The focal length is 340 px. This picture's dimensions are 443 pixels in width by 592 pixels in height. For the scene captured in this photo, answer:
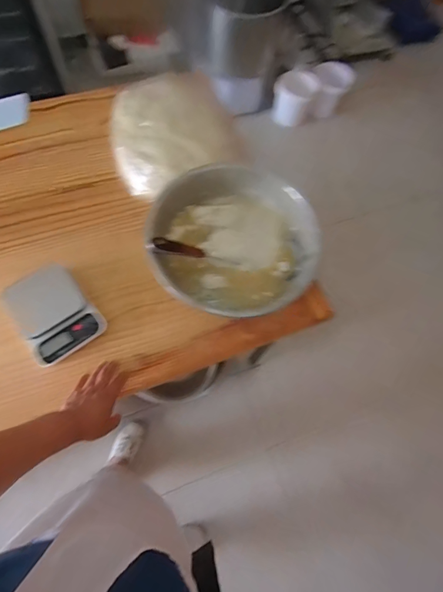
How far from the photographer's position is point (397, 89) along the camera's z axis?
1.677 metres

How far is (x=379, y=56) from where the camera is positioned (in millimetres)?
1760

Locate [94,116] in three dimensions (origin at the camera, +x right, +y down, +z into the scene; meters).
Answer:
(-0.307, -0.434, 0.816)

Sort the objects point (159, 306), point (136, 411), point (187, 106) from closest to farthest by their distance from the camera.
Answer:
point (159, 306) → point (187, 106) → point (136, 411)

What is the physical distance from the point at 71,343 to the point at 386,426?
138.2 centimetres

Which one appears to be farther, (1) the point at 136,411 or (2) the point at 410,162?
(2) the point at 410,162

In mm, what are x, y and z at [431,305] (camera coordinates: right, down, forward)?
(944, 44, 1513)

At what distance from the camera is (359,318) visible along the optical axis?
5.551ft

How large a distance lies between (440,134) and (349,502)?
5.438 feet

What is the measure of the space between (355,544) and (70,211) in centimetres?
151.2

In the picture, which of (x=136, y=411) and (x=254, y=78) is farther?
(x=254, y=78)

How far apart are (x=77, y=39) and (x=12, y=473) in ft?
6.366

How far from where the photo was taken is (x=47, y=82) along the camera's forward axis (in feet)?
4.512

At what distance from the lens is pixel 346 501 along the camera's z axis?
1.384 metres

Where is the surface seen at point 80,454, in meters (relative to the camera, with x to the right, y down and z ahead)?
(-0.445, 0.500, 1.063)

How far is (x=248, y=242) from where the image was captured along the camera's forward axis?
2.277 feet

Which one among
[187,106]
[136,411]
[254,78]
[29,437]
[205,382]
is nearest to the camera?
[29,437]

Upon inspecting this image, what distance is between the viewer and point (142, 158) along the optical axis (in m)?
0.722

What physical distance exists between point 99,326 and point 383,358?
1.406 meters

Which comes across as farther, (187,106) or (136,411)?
(136,411)

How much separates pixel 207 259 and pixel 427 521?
125.7 centimetres

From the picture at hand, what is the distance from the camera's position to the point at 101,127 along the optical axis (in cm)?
81.3

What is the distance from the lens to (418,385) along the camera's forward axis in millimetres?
1436
